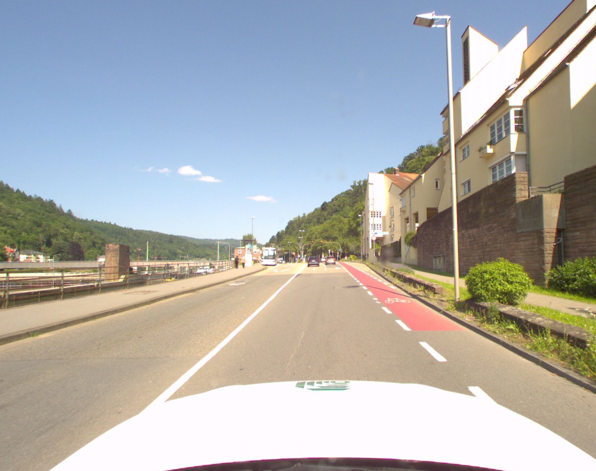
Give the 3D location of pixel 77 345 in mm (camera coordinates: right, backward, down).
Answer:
(-4053, -6357, 2024)

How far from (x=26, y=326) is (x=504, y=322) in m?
9.94

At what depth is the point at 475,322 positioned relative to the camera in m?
6.62

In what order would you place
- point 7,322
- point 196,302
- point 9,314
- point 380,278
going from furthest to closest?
point 380,278, point 196,302, point 9,314, point 7,322

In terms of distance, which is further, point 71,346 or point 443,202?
point 443,202

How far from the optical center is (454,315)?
24.5ft

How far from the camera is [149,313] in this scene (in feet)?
32.8

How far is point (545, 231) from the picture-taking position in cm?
1088

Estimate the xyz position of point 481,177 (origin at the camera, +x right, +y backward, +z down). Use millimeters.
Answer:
(12447, -22124, -3860)

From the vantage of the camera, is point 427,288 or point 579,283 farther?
point 427,288

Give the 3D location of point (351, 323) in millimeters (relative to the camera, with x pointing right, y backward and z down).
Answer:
(1208, -7259, 1925)

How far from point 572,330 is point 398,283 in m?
10.7

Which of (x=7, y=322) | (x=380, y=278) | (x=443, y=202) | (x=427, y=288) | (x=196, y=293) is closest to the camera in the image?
(x=7, y=322)

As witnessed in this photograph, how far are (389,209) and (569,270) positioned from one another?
62.3 m

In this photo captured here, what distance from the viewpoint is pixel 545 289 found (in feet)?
31.1

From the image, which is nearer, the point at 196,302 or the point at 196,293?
the point at 196,302

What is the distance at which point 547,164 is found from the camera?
1699cm

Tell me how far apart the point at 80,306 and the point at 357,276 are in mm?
15736

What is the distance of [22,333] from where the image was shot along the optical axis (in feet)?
23.4

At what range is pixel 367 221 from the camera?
7334 centimetres

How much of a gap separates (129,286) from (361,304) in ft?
37.8

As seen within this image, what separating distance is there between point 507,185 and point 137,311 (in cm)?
1437

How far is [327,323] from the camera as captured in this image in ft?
24.1
